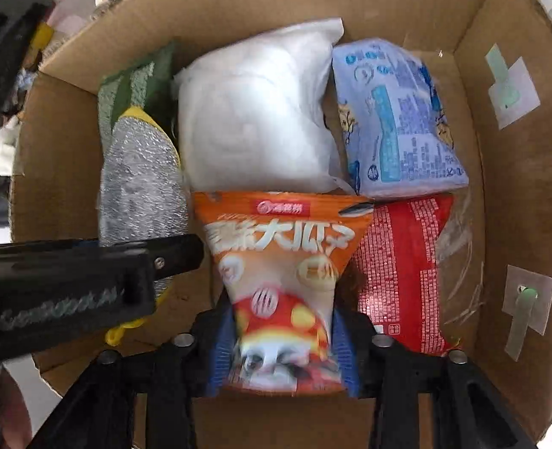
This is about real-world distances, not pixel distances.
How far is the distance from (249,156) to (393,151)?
75mm

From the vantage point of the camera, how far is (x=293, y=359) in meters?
0.092

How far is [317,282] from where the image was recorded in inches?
4.27

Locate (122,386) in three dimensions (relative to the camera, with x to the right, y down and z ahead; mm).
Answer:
(-47, 49, 58)

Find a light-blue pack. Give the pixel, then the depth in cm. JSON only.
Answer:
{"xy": [393, 121], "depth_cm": 12.1}

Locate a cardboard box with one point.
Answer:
(539, 206)

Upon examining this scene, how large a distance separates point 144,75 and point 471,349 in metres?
0.318

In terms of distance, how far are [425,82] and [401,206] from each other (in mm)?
80

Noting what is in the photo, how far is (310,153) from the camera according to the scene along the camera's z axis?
12.6 cm

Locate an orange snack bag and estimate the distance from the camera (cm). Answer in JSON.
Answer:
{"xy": [283, 257], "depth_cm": 11.1}

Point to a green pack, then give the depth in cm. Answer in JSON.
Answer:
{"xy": [134, 82], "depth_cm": 13.5}

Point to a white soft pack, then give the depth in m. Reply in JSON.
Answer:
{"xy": [258, 116], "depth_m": 0.122}

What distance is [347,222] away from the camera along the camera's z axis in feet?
0.367

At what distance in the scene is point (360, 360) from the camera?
0.074 metres

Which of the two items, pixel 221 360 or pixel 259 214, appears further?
pixel 259 214

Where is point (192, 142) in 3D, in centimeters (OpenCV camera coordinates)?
(-4.6, -4.4, 13.3)

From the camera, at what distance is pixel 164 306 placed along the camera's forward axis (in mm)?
202

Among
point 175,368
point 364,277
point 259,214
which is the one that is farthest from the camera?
point 364,277

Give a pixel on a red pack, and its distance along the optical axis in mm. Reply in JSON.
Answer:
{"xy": [403, 269], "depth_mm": 129}

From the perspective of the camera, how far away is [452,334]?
158 mm

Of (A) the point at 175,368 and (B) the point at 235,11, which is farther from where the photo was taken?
(B) the point at 235,11

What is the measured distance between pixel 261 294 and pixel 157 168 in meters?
0.079

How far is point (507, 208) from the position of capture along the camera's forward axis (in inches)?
4.82
